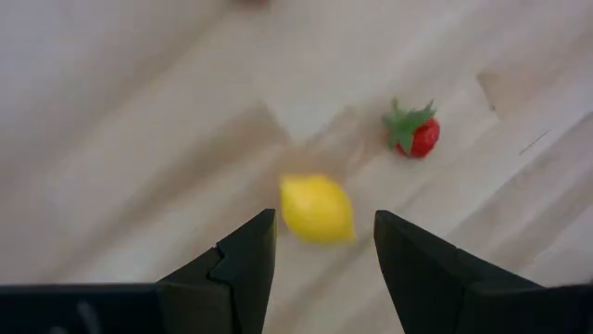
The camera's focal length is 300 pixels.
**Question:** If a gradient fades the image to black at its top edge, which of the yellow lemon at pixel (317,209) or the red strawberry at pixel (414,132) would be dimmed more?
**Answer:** The red strawberry.

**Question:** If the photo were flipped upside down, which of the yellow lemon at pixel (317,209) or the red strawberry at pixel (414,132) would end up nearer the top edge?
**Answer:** The yellow lemon.

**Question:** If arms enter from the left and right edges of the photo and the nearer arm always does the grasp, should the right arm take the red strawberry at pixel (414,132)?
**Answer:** Yes.

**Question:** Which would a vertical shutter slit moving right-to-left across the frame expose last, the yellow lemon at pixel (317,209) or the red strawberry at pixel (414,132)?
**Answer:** The yellow lemon.

